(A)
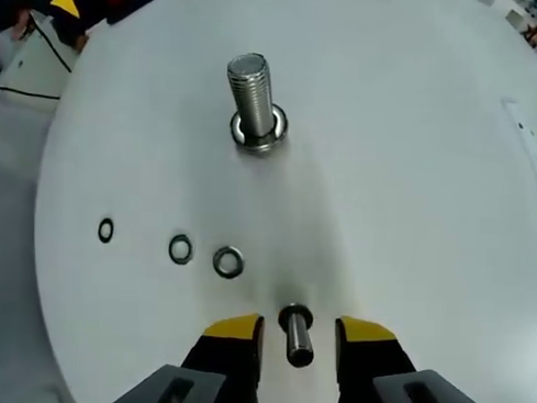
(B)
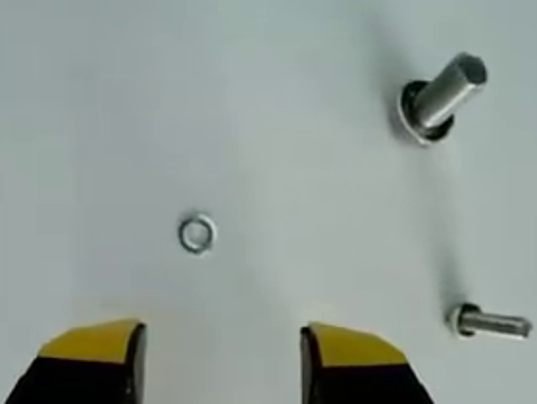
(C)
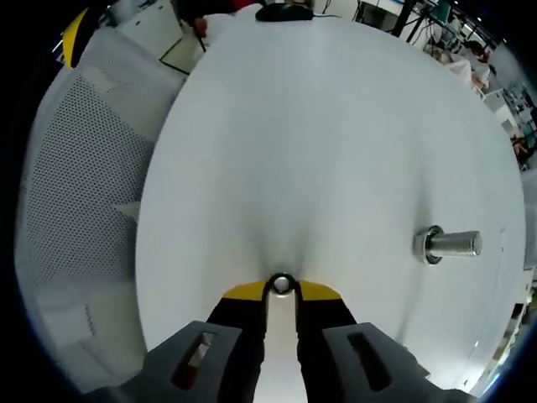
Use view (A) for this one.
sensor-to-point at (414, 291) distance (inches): 4.7
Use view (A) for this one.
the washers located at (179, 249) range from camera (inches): 5.5
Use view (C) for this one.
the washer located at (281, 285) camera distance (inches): 4.6
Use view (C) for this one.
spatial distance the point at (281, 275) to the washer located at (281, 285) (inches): 0.3
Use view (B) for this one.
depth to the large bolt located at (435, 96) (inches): 7.0
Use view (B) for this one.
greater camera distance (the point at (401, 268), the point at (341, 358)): point at (401, 268)
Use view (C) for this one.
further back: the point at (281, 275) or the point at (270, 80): point at (270, 80)
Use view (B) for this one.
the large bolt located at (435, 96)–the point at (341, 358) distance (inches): 5.4
